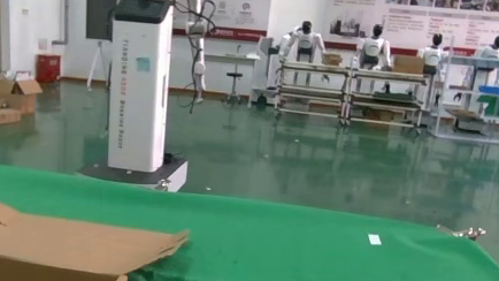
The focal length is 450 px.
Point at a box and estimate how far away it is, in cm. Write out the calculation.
Location: (405, 65)
Endpoints: (394, 63), (423, 66)
Apparent size = √((423 − 394)² + (66 − 63)²) = 29 px
True size ≈ 36.2 cm
Depth = focal length × true size / apparent size = 450 × 36.2 / 29 = 561.7 cm
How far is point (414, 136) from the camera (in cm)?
555.7
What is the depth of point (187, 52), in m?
6.309
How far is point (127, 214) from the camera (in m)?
0.727
